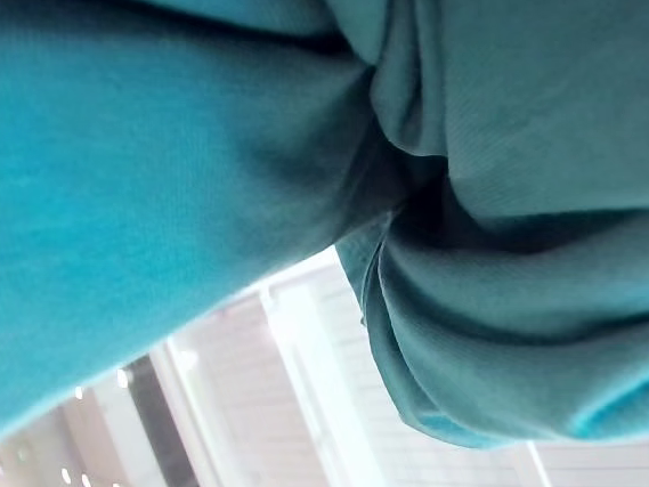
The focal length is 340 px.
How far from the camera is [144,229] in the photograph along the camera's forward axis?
0.222 ft

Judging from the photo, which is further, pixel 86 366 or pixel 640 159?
pixel 86 366

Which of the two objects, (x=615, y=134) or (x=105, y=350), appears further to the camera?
(x=105, y=350)

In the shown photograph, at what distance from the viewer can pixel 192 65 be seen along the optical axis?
64mm

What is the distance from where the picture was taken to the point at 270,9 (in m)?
0.065

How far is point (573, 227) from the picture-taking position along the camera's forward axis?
0.203 ft

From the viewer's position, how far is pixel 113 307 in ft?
0.237

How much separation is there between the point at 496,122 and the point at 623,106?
1.8 cm

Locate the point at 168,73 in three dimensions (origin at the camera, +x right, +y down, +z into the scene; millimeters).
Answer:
(-27, -29, 62)

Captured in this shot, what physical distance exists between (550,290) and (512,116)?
0.032m

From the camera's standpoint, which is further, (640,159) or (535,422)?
(535,422)

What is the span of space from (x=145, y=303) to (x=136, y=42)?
49mm

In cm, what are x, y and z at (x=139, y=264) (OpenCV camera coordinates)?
(-3.6, 0.4, 7.0)

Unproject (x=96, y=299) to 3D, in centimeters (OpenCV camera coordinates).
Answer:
(-4.4, 1.1, 6.9)

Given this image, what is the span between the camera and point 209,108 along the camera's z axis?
0.067m

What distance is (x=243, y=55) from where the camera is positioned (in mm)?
67

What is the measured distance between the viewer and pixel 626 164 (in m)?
0.051

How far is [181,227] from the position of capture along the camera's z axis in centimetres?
7.2

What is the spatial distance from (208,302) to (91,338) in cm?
2.4
